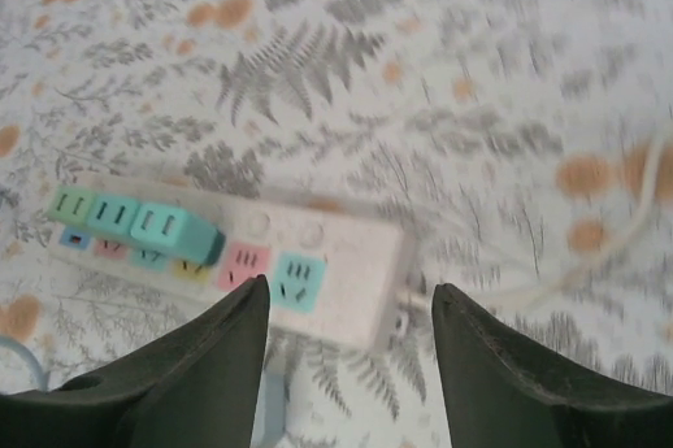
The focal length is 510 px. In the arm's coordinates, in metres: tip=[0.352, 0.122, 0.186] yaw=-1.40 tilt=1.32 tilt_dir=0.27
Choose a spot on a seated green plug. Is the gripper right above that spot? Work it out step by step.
Seated green plug: at (72, 204)
Spot straight below the gripper: (459, 377)
Error right in the image ≈ -0.247 m
Error up in the image ≈ 0.116 m
Image right, in the arm's axes = (cos(yaw), sin(yaw)) = (cos(-1.40), sin(-1.40)) = (0.170, -0.985)
Image up, in the arm's axes = (-sin(yaw), cos(yaw)) = (0.985, 0.170)
Move = error right × image right + error up × image up = -0.247 × (0.170, -0.985) + 0.116 × (0.985, 0.170) = (0.072, 0.263) m
Target = tip + move = (0.352, 0.122) + (0.072, 0.263) = (0.424, 0.385) m
Distance to move = √(0.072² + 0.263²) = 0.273 m
Lined up (within 0.02 m)? 0.273 ≥ 0.02, so no
